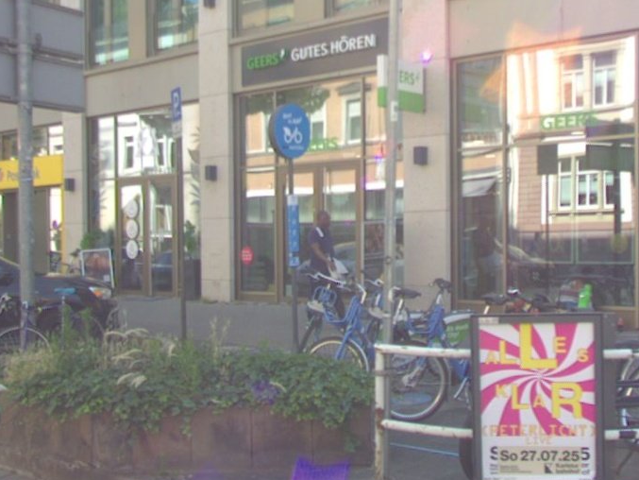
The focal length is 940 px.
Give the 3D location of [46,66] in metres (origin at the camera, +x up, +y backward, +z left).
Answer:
(1.84, -10.28, 2.98)

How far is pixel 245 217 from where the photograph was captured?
18.6 m

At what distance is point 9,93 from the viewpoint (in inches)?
387

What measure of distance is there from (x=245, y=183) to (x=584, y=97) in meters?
24.3

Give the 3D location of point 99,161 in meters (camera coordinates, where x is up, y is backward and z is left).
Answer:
(1.74, -21.41, 5.01)

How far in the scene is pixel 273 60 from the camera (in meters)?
17.3

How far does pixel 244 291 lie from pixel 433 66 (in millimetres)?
5985

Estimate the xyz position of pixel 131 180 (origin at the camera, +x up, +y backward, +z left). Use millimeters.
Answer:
(1240, -20437, 4081)

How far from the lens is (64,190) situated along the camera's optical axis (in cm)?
2187

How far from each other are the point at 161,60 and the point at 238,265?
182 inches

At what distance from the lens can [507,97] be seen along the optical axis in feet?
47.6

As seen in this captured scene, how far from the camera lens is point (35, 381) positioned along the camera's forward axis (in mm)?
6771

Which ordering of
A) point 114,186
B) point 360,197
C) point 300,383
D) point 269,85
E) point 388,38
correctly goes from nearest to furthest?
point 388,38
point 300,383
point 360,197
point 269,85
point 114,186

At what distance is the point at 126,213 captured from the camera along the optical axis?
20.6 metres

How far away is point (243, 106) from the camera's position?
1858 cm

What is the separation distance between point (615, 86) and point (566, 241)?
640cm

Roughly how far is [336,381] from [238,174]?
40.6ft

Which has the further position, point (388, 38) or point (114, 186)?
point (114, 186)

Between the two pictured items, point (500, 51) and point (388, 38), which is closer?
point (388, 38)

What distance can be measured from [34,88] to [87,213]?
11.7 meters

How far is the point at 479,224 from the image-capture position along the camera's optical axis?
17319mm

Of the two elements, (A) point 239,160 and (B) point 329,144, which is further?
(B) point 329,144

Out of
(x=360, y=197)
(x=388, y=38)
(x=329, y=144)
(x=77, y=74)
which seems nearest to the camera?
(x=388, y=38)
